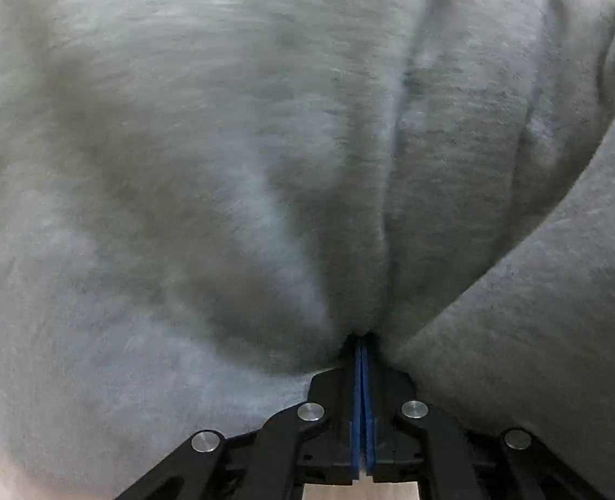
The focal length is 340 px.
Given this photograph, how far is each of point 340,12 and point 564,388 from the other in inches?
4.07

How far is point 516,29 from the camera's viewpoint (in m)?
0.063

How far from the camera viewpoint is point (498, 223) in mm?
82

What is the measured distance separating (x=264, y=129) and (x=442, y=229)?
2.11 inches

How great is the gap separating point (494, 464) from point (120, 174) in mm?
116

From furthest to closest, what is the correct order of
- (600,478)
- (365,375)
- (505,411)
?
1. (365,375)
2. (505,411)
3. (600,478)

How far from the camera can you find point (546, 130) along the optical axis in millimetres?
70

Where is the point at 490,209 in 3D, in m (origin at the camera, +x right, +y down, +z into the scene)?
(0.049, -0.011, 0.081)

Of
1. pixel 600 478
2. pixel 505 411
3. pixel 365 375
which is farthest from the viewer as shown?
pixel 365 375

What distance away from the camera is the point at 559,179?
2.79 inches

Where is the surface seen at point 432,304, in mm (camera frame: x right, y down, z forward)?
(37, 16, 93)

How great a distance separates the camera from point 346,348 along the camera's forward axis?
10.5 centimetres

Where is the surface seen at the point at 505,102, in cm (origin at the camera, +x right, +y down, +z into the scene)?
(5.1, -4.0, 7.1)

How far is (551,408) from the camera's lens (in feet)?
0.180

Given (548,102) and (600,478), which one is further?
(548,102)

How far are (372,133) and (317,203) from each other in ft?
0.077

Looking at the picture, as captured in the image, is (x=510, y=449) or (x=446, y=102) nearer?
(x=510, y=449)

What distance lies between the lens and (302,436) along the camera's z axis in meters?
0.068

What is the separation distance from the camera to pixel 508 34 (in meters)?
0.064

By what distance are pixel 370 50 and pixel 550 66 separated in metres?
0.052

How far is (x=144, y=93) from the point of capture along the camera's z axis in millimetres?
69

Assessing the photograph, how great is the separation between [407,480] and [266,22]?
0.114 metres
